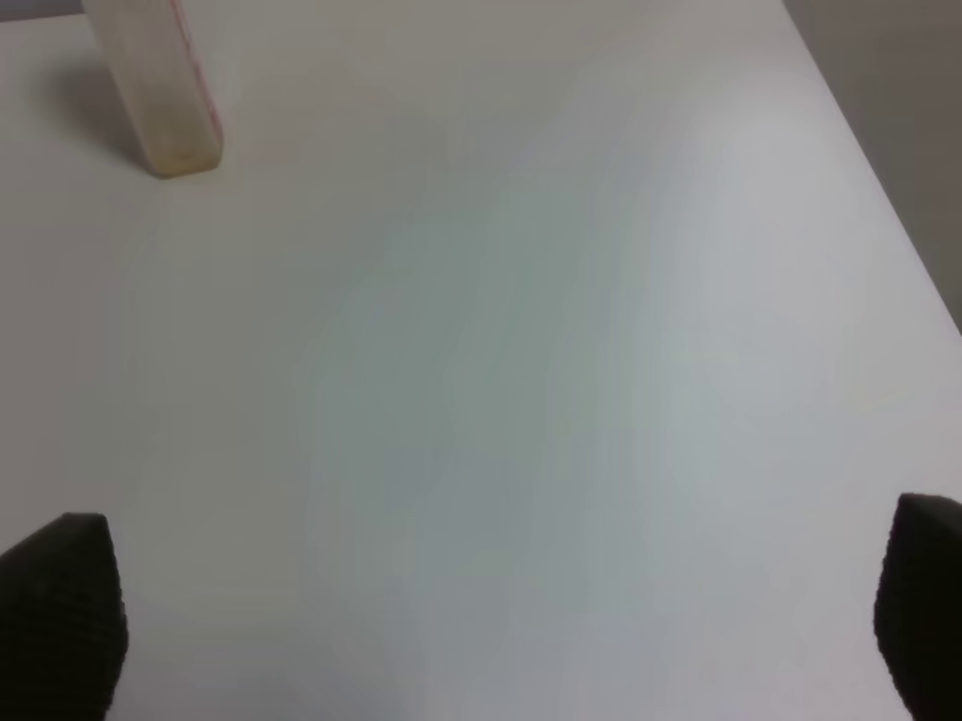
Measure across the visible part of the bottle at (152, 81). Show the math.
True span ≈ 4.2 cm
Opposite edges: (119, 95), (199, 64)
Span in the image = √((199 - 119)² + (95 - 64)²) = 86 px
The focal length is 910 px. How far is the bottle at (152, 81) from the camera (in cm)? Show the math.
Depth = focal length · true span / span in the image = 910 · 4.2 / 86 = 44.4 cm
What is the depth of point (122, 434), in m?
0.393
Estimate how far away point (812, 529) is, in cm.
37.4
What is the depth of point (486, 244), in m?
0.474
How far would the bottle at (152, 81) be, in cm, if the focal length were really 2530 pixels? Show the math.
Depth = focal length · true span / span in the image = 2530 · 4.2 / 86 = 123.6 cm
